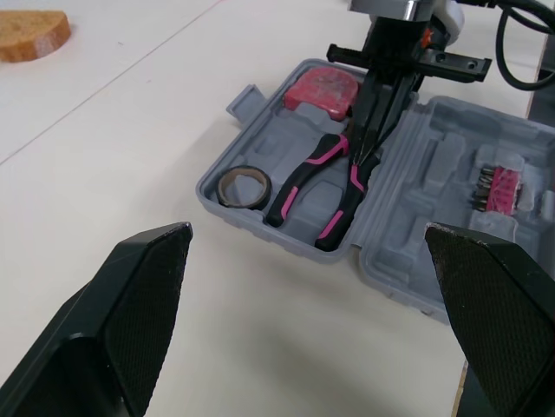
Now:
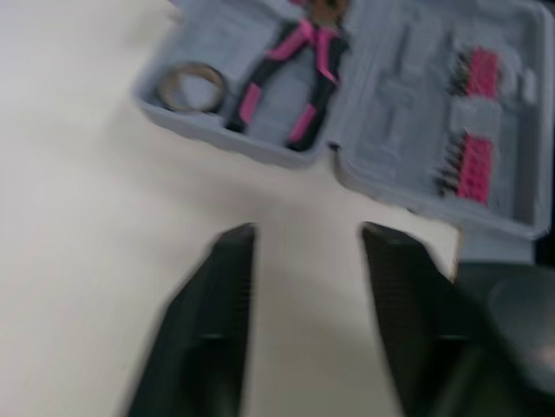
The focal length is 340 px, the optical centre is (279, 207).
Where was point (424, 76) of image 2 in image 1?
[446, 189]
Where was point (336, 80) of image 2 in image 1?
[364, 189]
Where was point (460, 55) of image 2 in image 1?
[482, 172]
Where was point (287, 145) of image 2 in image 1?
[315, 244]
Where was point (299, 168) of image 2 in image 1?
[325, 264]
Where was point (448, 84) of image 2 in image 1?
[470, 197]
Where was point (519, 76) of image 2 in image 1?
[540, 194]
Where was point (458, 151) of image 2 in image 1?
hidden
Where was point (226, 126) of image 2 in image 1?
[267, 222]
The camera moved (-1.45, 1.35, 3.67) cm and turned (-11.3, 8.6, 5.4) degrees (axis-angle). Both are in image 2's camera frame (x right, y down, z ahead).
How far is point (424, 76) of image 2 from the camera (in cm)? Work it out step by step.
In image 1: (446, 189)
Lens distortion: small
With the camera's turn undone = (446, 189) rotated by (11.3, -8.6, -5.4) degrees = (386, 110)
Disparity in x = 386 - 424 = -38 px
Pixels from centre = 386 - 279 = 107 px
Depth = (focal length · move right - pixels from centre · move ahead) / disparity = (340 · (-1.45) - 107 · 3.67) / (-38) = (-493 - 392.69) / (-38) = -885.69 / (-38) = 23.3 cm
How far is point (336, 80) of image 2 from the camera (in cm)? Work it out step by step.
In image 1: (364, 189)
Lens distortion: small
With the camera's turn undone = (364, 189) rotated by (11.3, -8.6, -5.4) degrees = (308, 116)
Disparity in y = 116 - 80 = 36 px
Pixels from centre = 116 - 207 = -91 px
Depth = (focal length · move down - pixels from centre · move ahead) / disparity = (340 · 1.35 - (-91) · 3.67) / 36 = (459 - (-333.97)) / 36 = 792.97 / 36 = 22.0 cm
